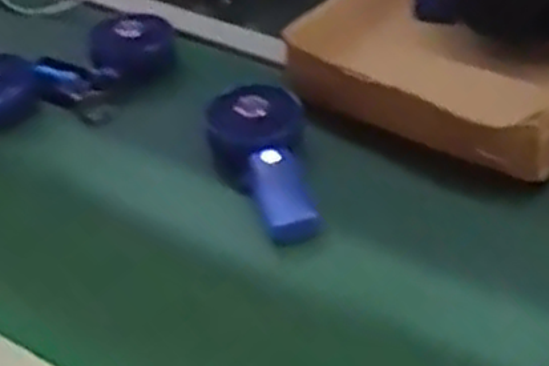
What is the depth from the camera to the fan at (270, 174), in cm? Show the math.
Edge pixels: (252, 84), (279, 246)
Physical size across the view ≈ 14.5 cm
Size in pixels = √((279 − 252)² + (246 − 84)²) = 164 px
Focal length ≈ 910 px
Depth = focal length × physical size ÷ size in pixels = 910 × 14.5 ÷ 164 = 80.5 cm
